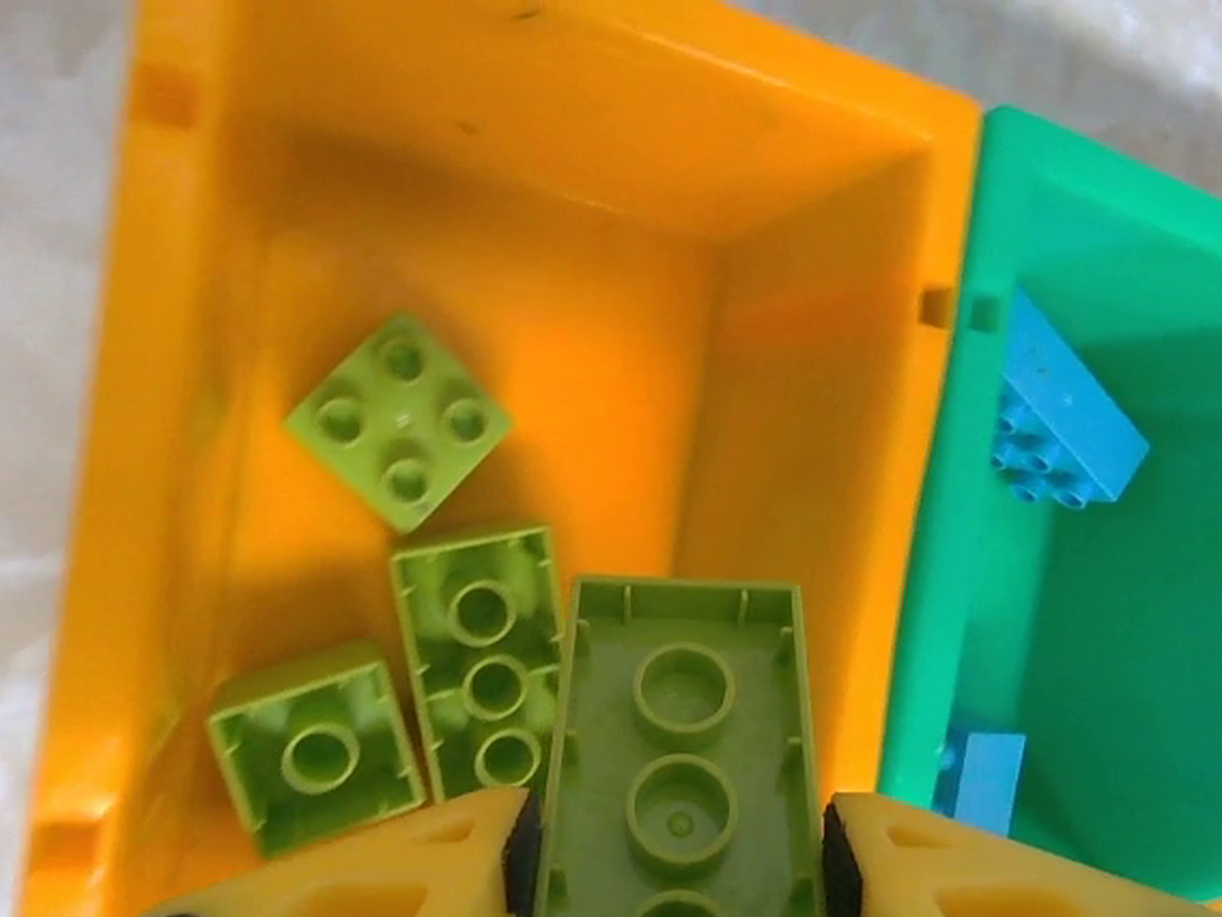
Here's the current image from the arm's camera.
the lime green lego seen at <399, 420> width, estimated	31 millimetres.
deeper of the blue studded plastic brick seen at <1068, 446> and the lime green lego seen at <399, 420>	The blue studded plastic brick.
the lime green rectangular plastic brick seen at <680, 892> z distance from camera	82 millimetres.
